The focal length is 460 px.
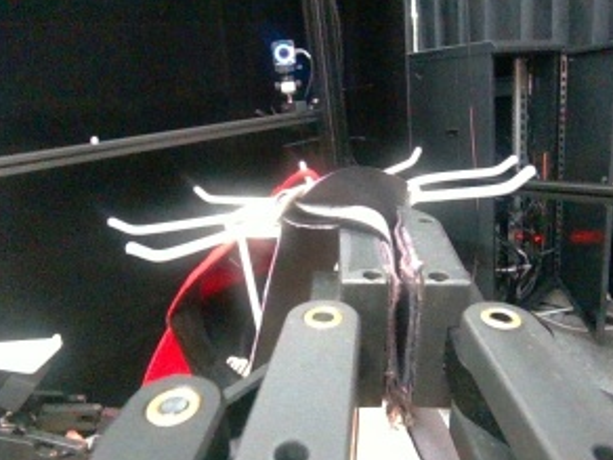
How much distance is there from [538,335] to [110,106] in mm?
1308

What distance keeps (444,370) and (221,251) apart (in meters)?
0.290

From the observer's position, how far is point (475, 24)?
192.6 cm

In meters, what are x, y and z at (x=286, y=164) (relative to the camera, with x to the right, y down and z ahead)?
(-0.066, -0.225, 1.586)

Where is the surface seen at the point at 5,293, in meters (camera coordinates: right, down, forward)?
(-0.704, 0.147, 1.119)

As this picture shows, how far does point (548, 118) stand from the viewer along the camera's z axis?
1.800m

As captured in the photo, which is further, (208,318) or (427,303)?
(208,318)

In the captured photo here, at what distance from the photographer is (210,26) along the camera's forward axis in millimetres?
1358

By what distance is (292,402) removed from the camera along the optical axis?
56 mm

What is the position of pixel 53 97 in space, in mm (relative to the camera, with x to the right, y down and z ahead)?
(-602, -317, 1128)

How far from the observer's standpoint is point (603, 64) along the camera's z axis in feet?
4.489

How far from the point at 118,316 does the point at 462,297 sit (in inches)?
53.22

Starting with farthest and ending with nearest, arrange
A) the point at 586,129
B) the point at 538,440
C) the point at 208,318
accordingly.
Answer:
the point at 586,129
the point at 208,318
the point at 538,440

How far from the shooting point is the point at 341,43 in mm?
1590

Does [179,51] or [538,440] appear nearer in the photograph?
[538,440]

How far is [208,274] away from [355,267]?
0.319m

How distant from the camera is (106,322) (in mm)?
1276

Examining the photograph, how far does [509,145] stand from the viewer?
1.864m

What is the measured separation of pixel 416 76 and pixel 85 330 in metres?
1.355

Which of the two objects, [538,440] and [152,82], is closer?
[538,440]

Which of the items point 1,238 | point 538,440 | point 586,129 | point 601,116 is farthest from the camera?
point 586,129

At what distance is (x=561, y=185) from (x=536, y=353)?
1113 millimetres

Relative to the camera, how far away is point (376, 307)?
0.262 feet
